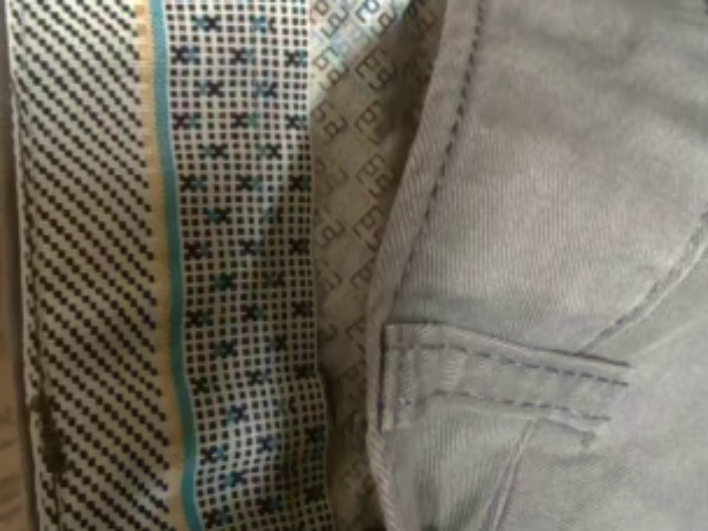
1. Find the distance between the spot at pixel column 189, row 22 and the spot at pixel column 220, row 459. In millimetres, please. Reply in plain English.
I get 72 millimetres.
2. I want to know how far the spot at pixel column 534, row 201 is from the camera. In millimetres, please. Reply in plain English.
It's roughly 133 millimetres from the lens.
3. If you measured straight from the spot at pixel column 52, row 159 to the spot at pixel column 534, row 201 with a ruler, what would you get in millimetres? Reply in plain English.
Around 80 millimetres.
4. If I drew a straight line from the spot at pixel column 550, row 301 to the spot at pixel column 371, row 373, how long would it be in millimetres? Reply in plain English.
approx 36 millimetres
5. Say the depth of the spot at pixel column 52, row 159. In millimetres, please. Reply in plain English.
125 millimetres, roughly.
